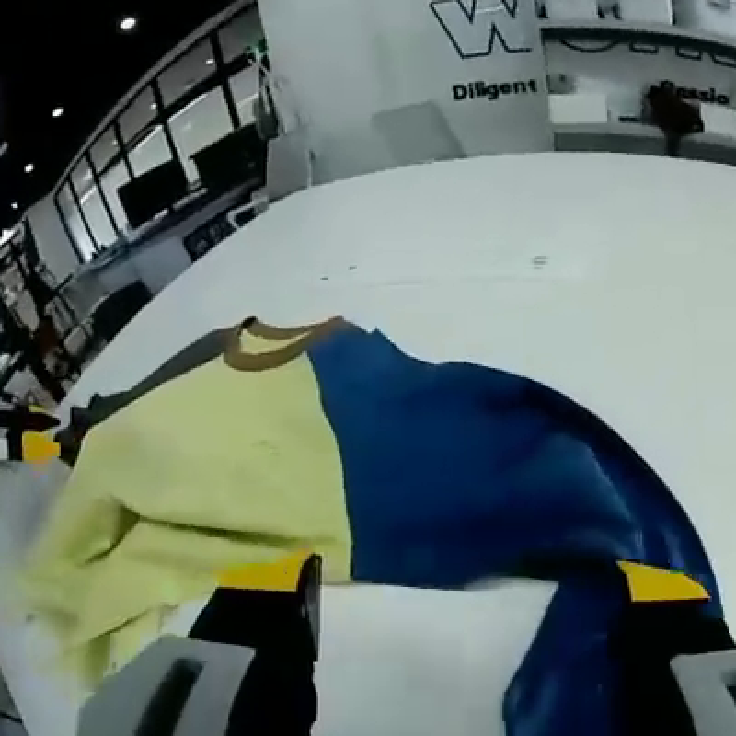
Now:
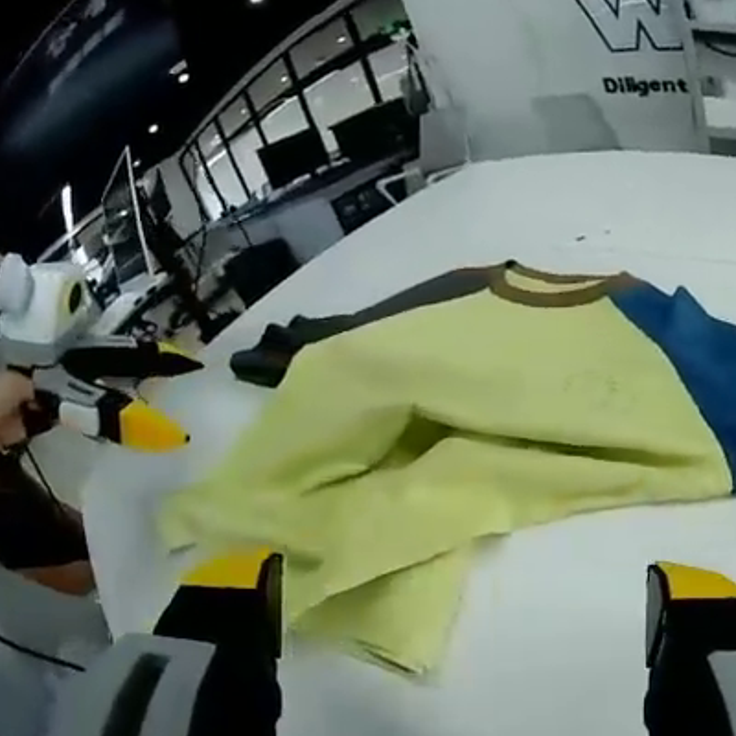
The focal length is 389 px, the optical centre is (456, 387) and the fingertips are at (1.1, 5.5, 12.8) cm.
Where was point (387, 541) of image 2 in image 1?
[100, 608]
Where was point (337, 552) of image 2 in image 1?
[83, 614]
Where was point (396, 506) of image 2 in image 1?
[108, 581]
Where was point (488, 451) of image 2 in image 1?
[158, 536]
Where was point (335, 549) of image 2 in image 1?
[83, 611]
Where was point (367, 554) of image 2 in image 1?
[92, 618]
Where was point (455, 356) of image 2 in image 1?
[177, 433]
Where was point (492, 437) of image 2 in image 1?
[163, 522]
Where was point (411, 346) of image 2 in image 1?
[152, 425]
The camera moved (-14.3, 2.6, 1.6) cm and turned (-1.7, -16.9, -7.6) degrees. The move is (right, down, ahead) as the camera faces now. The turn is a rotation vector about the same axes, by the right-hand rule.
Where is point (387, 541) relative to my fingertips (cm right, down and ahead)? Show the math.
Same point in image 1: (100, 608)
Lens distortion: too large to triangulate
Depth ~ 17.2 cm
Right of the camera ~ -3.3 cm
Down from the camera ~ 7.3 cm
Offset = (right, down, depth) - fingertips = (-3.3, 7.3, 17.2) - (1.1, 5.5, 12.8) = (-4.4, 1.8, 4.4) cm
Between the fingers? no
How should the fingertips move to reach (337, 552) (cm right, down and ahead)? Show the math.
Same point in image 1: (83, 614)
Lens distortion: too large to triangulate
Depth ~ 17.7 cm
Right of the camera ~ -6.0 cm
Down from the camera ~ 8.3 cm
Offset = (right, down, depth) - fingertips = (-6.0, 8.3, 17.7) - (1.1, 5.5, 12.8) = (-7.1, 2.8, 4.9) cm
Between the fingers? no
